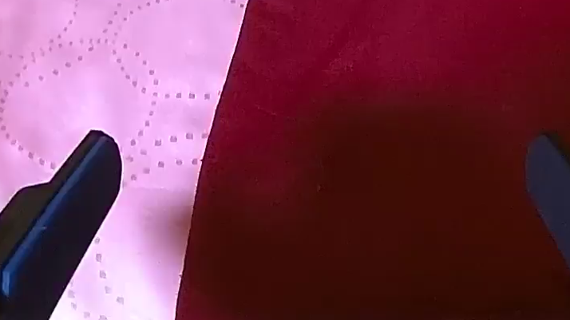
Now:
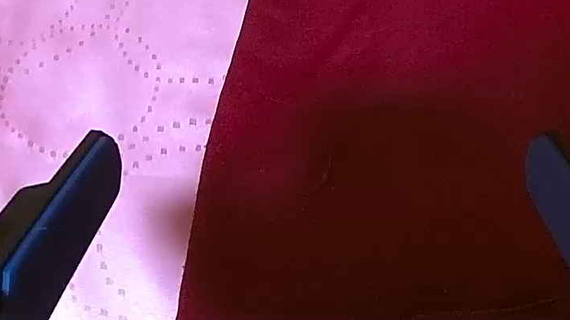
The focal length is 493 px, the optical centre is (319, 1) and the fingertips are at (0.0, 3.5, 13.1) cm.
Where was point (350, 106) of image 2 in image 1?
[344, 119]
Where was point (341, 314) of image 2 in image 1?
out of view
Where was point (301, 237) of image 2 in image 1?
[295, 246]
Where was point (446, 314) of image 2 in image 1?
out of view
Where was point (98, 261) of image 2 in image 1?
[97, 270]
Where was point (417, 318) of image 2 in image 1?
out of view
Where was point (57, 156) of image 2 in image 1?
[56, 164]
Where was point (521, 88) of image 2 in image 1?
[512, 101]
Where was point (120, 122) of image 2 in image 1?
[119, 134]
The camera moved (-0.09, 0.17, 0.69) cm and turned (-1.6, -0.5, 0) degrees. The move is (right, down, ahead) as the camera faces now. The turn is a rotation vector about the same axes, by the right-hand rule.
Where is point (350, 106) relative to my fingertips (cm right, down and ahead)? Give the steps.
Match in image 1: (344, 119)
Lens distortion: small
Corrected for the turn = (344, 119) rotated by (1.6, 0.5, 0) degrees = (348, 105)
Parallax in x = 348 - 350 = -2 px, too small to triangulate
Depth by eye ≈ 25.0 cm
Right of the camera = (x - centre x) * depth / focal length = (350 - 319) * 25.0 / 493 = 1.6 cm
Down from the camera = (y - centre y) * depth / focal length = (106 - 1) * 25.0 / 493 = 5.3 cm
From the fingertips = (right, down, depth) - fingertips = (1.6, 5.3, 25.0) - (0.0, 3.5, 13.1) = (1.6, 1.8, 11.9) cm
Is that point where the fingertips would close? no
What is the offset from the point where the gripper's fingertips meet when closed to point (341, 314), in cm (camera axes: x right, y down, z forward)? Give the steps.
Match in image 1: out of view, so can't triangulate
Depth by eye ≈ 16.4 cm
Right of the camera ≈ 0.9 cm
Down from the camera ≈ 12.2 cm
From the fingertips = (right, down, depth) - fingertips = (0.9, 12.2, 16.4) - (0.0, 3.5, 13.1) = (0.9, 8.7, 3.3) cm
Is that point where the fingertips would close? no
